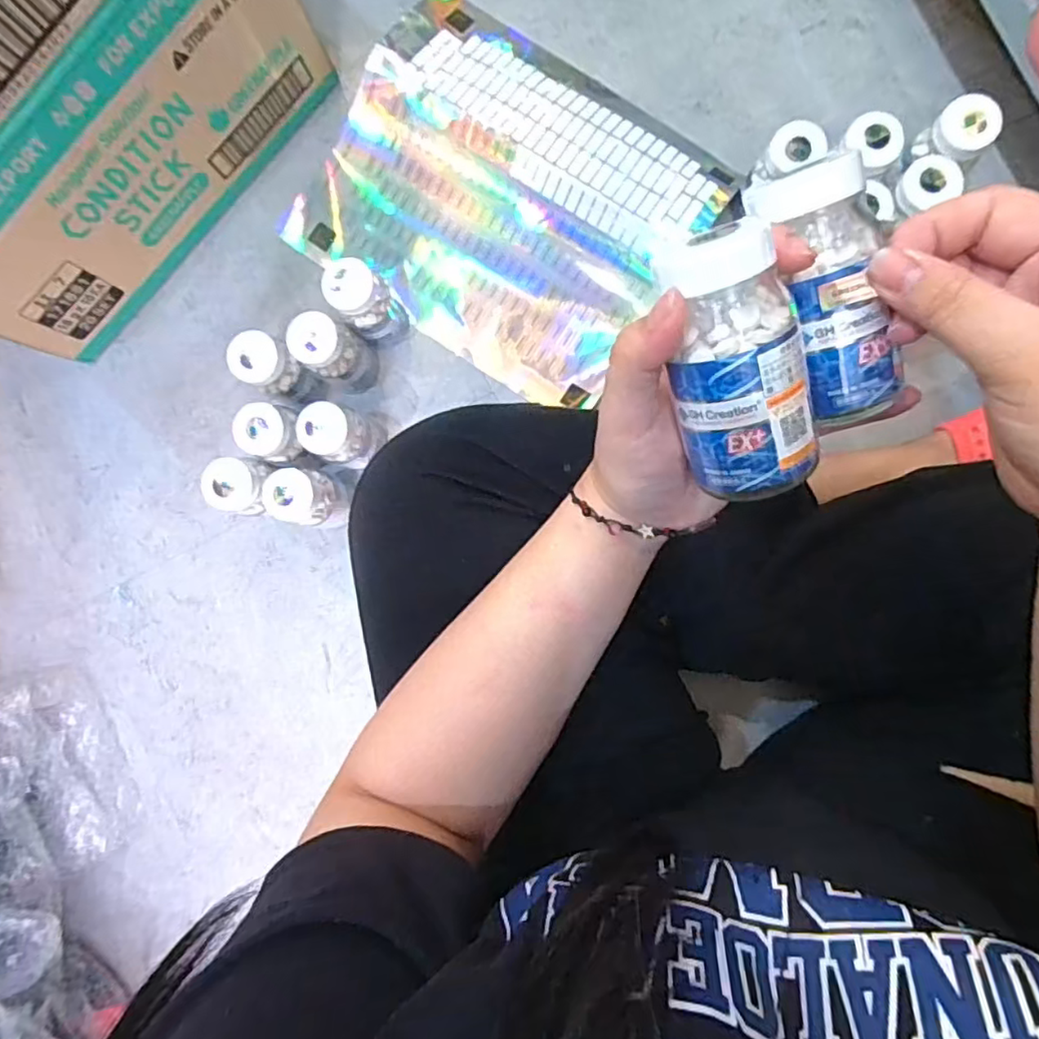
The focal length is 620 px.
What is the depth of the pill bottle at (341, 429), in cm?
54.6
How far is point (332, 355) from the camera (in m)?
0.52
